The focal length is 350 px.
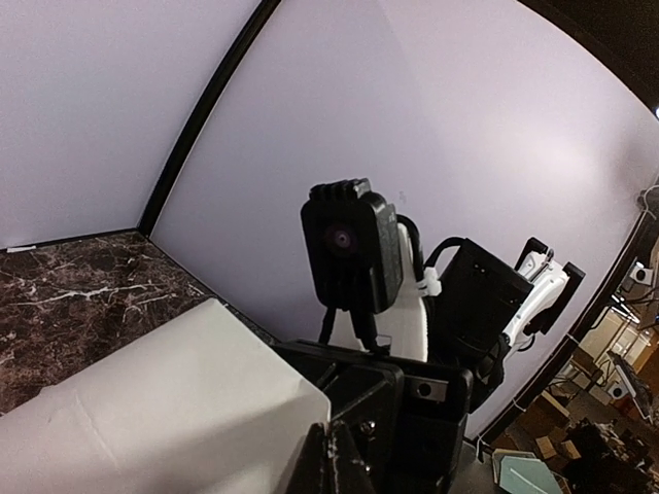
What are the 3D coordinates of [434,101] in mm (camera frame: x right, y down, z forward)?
(235, -307, 669)

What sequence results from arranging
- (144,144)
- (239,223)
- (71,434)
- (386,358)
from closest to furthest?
(71,434)
(386,358)
(144,144)
(239,223)

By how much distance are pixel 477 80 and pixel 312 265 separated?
686 millimetres

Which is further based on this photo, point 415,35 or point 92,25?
point 415,35

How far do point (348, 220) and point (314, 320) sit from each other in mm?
671

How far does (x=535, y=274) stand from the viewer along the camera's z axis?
36.7 cm

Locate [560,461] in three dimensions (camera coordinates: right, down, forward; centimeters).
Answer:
(222.3, 197.7, 233.8)

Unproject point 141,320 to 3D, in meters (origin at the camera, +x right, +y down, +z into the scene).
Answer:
(-0.302, 0.121, 0.534)

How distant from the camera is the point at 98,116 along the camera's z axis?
521 mm

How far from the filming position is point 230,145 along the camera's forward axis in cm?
78.8

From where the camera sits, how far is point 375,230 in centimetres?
13.9

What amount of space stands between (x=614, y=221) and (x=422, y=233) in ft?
1.506

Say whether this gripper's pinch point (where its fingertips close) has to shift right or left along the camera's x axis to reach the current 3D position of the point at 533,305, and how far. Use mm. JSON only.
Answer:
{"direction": "right", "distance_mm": 228}

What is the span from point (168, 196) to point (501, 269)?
0.836 meters

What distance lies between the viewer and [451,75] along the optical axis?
651 mm

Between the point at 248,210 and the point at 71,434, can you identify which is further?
the point at 248,210

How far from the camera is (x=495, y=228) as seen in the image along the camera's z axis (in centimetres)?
67.3

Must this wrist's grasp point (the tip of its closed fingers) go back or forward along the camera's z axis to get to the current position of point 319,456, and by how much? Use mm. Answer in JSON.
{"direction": "back", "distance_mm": 20}

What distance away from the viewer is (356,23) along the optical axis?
26.79 inches

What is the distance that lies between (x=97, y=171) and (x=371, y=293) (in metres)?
0.670

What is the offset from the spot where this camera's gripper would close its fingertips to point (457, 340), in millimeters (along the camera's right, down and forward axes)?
(83, 3, 113)

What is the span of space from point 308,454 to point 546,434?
394.1cm

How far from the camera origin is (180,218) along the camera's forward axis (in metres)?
0.845

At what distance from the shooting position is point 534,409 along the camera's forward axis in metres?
2.899

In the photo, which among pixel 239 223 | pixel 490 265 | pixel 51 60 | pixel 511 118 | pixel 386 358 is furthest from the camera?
pixel 239 223

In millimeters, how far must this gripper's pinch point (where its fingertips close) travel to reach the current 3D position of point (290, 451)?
14
